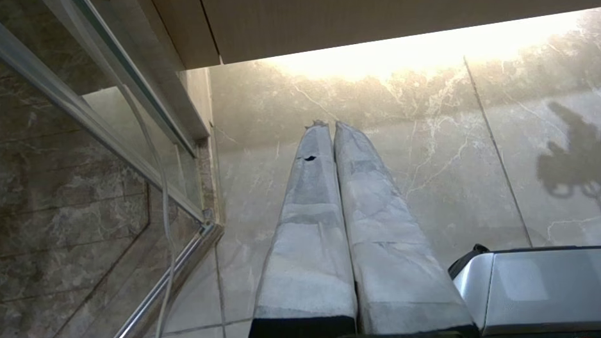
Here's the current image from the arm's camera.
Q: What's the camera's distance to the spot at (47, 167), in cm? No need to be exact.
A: It's 81 centimetres away.
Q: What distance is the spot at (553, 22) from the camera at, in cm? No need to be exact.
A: It's about 91 centimetres away.
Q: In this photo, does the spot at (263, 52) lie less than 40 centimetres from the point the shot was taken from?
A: no
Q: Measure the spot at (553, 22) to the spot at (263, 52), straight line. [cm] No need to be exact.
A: It comes to 68 centimetres.
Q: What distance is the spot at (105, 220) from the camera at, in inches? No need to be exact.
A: Maybe 30 inches.
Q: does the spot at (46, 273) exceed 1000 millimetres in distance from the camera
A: no
